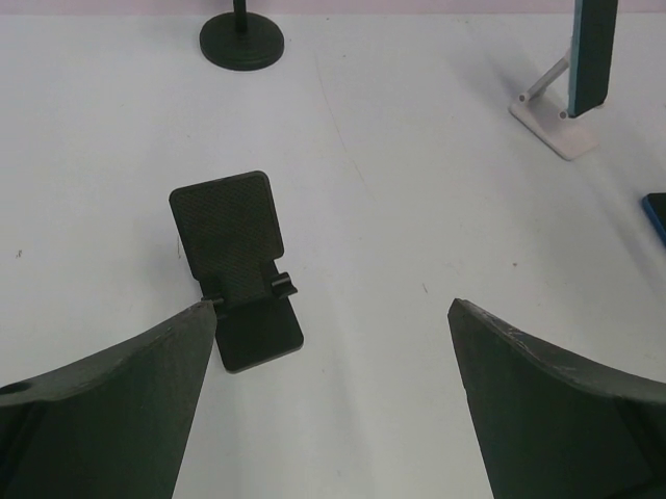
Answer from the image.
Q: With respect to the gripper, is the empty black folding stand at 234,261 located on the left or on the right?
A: left
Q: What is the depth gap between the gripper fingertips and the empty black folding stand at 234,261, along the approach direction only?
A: 0.103 m
